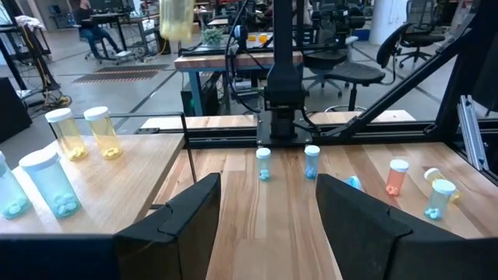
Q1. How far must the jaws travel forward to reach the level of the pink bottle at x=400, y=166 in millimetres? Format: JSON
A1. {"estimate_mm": 272}

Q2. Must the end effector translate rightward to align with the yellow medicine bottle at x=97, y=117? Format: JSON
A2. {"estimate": false}

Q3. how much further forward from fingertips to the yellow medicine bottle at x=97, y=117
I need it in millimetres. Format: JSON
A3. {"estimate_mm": 186}

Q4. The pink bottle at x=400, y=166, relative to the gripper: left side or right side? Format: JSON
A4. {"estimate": "right"}

